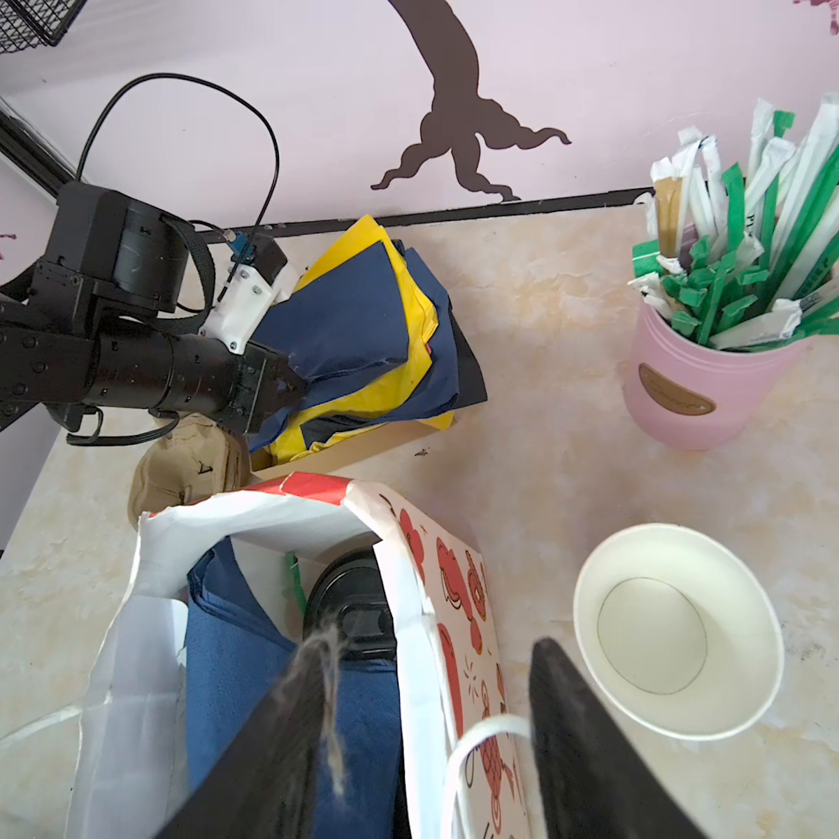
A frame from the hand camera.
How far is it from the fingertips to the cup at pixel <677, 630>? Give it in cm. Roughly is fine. 26 centimeters.
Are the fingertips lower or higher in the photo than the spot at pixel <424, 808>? Higher.
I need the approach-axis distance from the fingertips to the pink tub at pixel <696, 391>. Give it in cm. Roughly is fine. 23 centimeters.
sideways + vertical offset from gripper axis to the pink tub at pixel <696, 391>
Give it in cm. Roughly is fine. 19 centimeters to the right, then 6 centimeters down.
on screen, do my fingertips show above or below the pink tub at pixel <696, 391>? Below.
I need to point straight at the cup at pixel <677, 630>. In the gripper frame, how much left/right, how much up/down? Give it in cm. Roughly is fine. 16 centimeters to the right, then 16 centimeters down.
